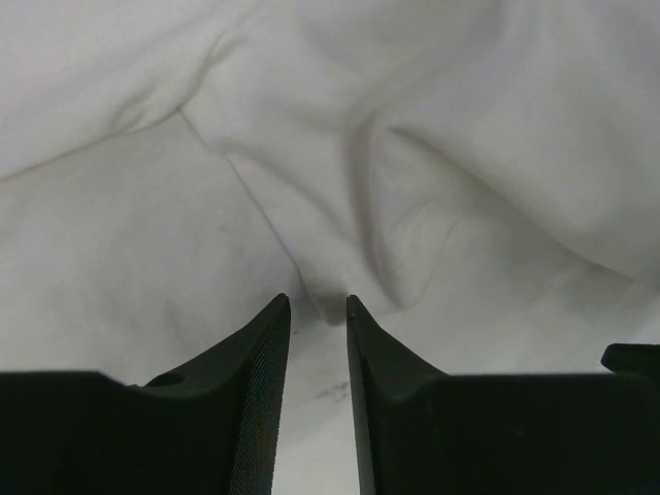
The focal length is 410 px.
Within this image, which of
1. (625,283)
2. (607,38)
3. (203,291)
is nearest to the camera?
(607,38)

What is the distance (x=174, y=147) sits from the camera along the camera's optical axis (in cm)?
12.6

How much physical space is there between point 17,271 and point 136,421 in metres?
0.125

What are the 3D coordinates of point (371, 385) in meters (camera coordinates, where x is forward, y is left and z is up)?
(0.070, -0.007, -0.023)

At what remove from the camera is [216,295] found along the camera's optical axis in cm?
15.0

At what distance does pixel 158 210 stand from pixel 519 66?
4.54 inches

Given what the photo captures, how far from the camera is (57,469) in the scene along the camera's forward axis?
3.1cm

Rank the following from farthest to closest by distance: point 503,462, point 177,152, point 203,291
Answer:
1. point 203,291
2. point 177,152
3. point 503,462

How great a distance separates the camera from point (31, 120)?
0.380 feet

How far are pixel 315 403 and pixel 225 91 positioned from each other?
0.132m

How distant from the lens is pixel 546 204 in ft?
0.378

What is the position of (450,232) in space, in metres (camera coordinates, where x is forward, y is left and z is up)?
(0.153, -0.045, 0.008)

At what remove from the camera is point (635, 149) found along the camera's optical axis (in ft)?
0.355

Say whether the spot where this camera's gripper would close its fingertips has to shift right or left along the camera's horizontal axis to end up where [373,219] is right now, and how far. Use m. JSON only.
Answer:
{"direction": "right", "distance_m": 0.020}

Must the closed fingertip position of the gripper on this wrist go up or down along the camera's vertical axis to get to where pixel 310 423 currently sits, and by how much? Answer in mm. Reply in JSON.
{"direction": "down", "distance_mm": 59}

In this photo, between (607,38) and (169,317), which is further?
(169,317)

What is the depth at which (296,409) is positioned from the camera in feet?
0.585

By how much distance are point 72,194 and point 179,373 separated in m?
0.083

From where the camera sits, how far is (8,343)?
5.65 inches

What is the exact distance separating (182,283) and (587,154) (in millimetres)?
135

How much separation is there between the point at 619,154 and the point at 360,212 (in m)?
0.077

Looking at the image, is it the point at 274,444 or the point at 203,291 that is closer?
the point at 274,444

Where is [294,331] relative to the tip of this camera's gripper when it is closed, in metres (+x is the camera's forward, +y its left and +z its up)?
(0.012, 0.009, -0.013)

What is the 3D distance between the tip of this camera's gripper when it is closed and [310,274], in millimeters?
11

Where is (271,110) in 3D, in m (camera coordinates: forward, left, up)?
(0.121, 0.018, 0.042)

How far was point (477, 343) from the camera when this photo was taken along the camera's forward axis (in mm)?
180
